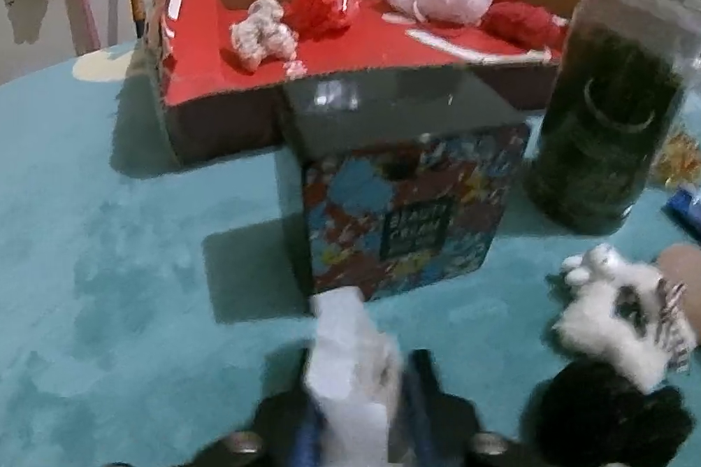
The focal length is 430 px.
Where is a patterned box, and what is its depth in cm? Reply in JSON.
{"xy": [400, 165], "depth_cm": 10.6}
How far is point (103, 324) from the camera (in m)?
0.133
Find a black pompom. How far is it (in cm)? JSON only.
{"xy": [594, 417], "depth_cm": 9.7}
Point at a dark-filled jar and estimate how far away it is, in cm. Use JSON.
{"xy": [641, 29], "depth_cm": 11.0}
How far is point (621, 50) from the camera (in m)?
0.120
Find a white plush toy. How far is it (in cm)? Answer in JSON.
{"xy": [625, 319], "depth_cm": 13.3}
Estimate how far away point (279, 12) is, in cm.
24.8
